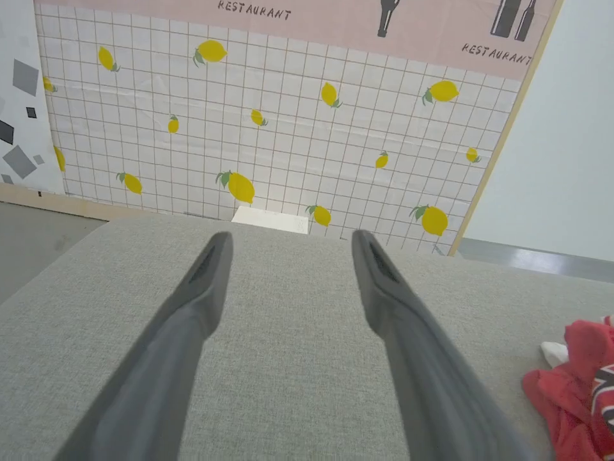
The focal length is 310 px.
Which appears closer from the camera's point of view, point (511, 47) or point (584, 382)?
point (584, 382)

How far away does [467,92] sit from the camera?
0.813m

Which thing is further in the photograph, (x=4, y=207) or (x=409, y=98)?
(x=4, y=207)

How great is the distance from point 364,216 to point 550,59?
0.689 metres

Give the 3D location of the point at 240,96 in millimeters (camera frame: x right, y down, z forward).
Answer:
(-178, -358, 813)

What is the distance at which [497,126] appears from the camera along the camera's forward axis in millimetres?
854

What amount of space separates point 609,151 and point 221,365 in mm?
1366

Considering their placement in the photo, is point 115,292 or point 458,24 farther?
point 458,24

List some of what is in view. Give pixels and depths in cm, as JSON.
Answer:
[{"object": "lemon-patterned wall panel", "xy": [281, 128], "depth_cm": 85.5}]

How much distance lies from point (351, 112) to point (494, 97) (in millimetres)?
361

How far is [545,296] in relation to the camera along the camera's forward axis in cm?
41.5

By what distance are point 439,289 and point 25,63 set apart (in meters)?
1.124

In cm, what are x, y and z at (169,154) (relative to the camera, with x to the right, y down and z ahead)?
(-40.8, -22.5, 89.1)

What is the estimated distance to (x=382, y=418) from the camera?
0.227 m

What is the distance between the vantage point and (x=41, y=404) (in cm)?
19.2

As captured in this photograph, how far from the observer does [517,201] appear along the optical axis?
1145 millimetres

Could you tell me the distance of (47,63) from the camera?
0.761 meters

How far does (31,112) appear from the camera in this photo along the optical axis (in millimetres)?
819
